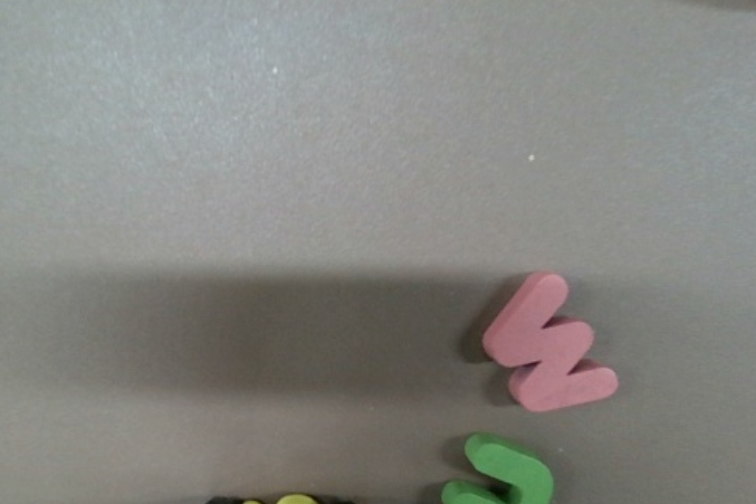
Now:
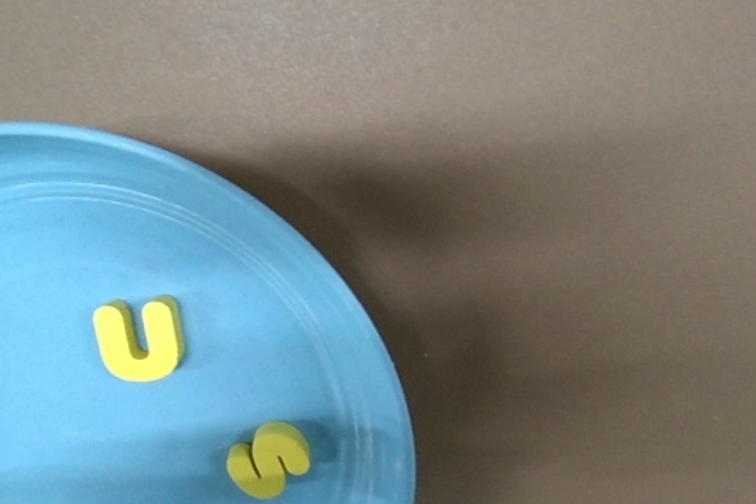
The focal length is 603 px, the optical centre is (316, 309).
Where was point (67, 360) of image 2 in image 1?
out of view
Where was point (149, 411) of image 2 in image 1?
out of view
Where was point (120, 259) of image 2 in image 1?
out of view
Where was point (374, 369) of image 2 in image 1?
out of view
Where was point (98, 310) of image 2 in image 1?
out of view
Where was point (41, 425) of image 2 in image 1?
out of view
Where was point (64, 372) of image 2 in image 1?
out of view
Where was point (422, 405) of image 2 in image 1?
out of view
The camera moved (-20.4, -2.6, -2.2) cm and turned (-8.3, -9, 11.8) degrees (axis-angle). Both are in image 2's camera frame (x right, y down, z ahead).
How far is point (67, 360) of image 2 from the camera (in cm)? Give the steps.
In image 1: out of view, so can't triangulate
Depth ≈ 18.2 cm
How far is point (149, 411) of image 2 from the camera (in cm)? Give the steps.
In image 1: out of view, so can't triangulate
Depth ≈ 18.6 cm
